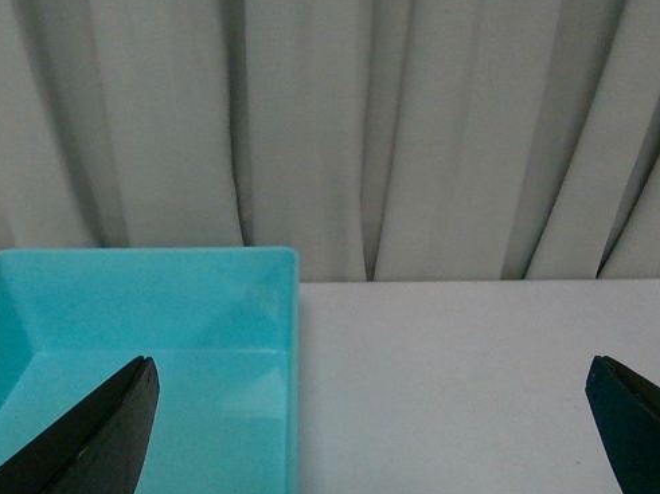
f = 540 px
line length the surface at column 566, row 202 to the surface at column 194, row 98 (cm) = 36
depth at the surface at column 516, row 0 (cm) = 42
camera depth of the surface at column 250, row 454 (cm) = 38
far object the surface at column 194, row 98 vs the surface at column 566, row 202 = surface at column 566, row 202
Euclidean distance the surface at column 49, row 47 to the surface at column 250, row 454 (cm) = 36
